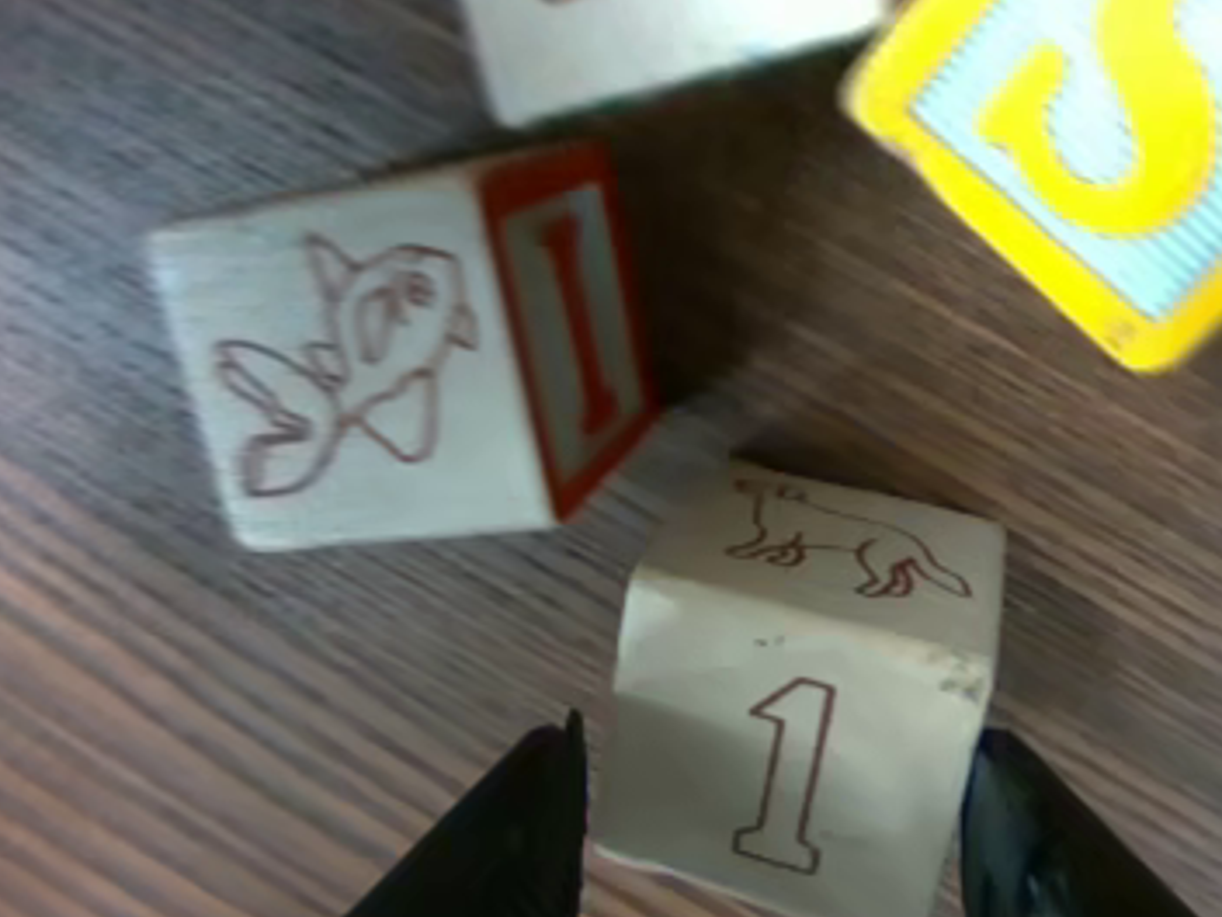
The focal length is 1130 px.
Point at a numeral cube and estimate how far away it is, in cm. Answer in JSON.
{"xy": [810, 616], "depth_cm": 9.0}
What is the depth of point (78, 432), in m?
0.134
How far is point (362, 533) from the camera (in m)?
0.094
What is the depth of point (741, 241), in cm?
11.1
